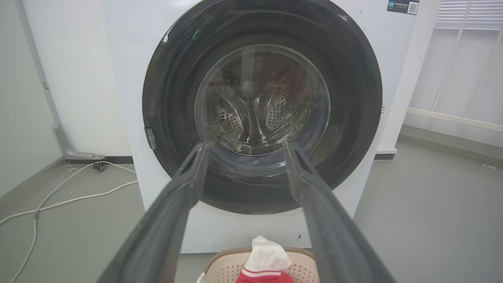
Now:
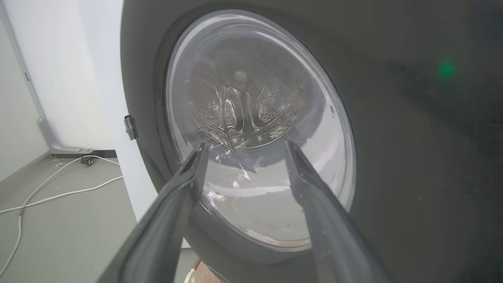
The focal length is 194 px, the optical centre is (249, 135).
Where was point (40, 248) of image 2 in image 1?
[54, 251]
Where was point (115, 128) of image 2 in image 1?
[133, 137]
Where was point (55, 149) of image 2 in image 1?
[69, 155]
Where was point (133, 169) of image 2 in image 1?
[148, 176]
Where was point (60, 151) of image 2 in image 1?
[73, 157]
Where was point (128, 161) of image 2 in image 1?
[143, 168]
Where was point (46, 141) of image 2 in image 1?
[61, 147]
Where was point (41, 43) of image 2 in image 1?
[59, 54]
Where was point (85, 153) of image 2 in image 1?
[97, 159]
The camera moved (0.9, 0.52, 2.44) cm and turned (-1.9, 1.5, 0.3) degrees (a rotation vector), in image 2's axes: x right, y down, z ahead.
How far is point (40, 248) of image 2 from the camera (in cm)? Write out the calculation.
In image 1: (54, 251)
Lens distortion: too large to triangulate
Depth ≈ 59.3 cm
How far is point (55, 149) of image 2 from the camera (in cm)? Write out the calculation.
In image 1: (69, 155)
Lens distortion: too large to triangulate
Depth ≈ 99.6 cm
